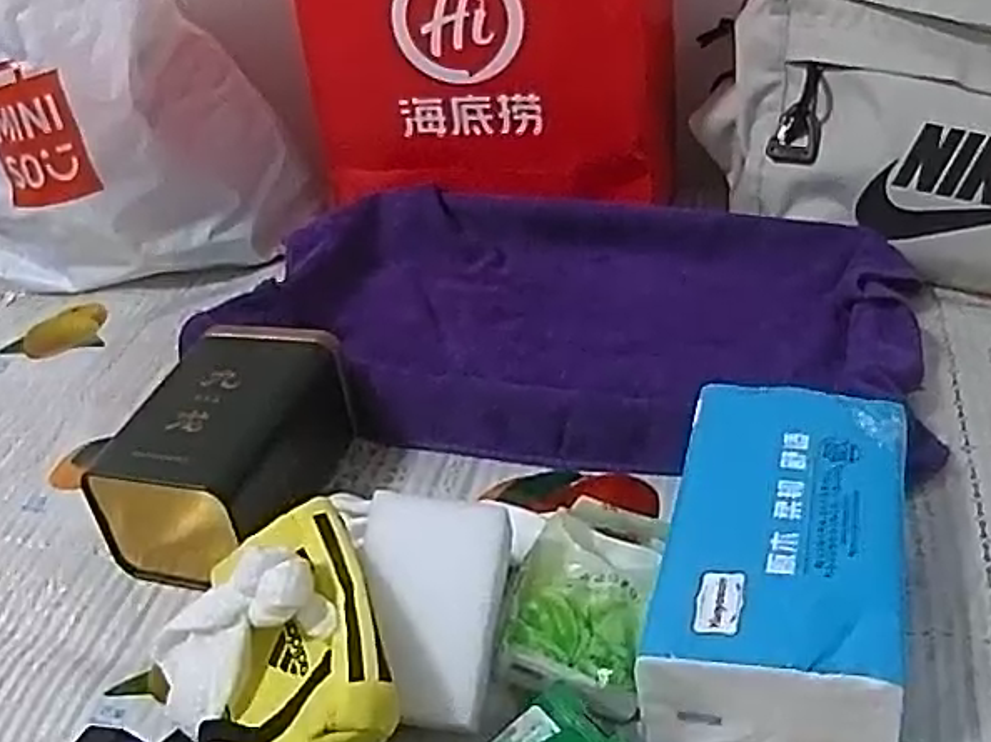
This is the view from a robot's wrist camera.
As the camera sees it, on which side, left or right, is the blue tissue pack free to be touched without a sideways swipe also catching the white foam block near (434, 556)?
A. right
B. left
A. right
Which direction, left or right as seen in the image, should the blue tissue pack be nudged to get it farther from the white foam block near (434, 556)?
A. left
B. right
B. right
